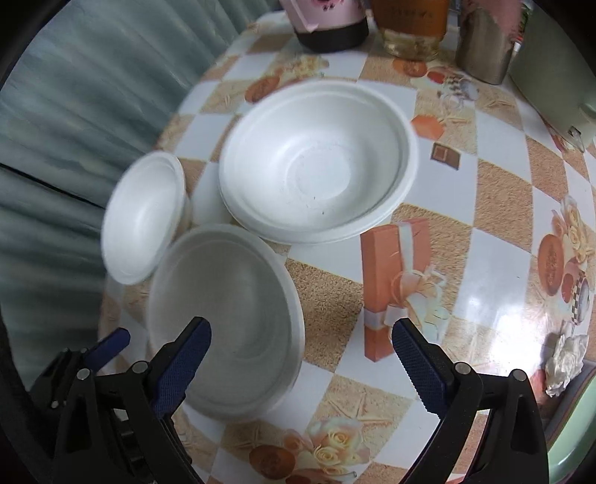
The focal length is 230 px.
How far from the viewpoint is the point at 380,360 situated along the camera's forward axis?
13.8cm

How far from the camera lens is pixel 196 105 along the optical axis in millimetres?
239

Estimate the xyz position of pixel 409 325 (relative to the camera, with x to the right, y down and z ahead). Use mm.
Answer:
(52, 34, 97)

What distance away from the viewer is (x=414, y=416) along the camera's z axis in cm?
12.1

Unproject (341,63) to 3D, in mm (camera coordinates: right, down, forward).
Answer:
(47, -220, 193)

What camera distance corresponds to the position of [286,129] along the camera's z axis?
0.167m

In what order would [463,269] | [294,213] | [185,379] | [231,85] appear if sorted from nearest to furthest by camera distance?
1. [185,379]
2. [463,269]
3. [294,213]
4. [231,85]

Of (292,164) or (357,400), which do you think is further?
(292,164)

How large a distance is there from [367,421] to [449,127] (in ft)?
0.813

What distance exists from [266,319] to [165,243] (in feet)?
0.320

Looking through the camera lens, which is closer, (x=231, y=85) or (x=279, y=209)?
(x=279, y=209)

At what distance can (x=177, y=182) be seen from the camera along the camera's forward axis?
6.41 inches

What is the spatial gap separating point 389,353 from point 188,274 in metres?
0.157

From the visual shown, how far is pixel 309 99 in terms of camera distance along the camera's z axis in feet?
0.491

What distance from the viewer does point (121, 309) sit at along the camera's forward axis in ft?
0.713

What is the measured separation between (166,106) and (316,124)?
0.693 metres

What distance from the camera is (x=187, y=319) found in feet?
0.559
